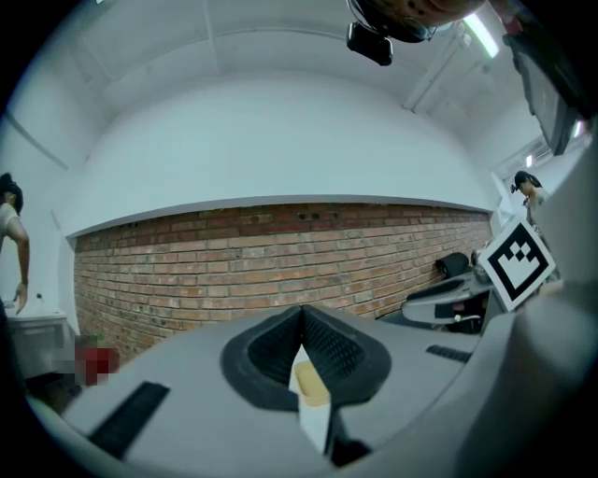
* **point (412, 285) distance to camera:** 72.1 cm
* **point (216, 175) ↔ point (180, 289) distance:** 58.3 cm
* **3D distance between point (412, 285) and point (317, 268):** 63.8 cm
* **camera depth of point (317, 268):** 67.2 cm
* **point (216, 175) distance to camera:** 55.8 cm
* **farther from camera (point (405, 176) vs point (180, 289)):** Point (405, 176)
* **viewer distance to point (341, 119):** 75.2 cm
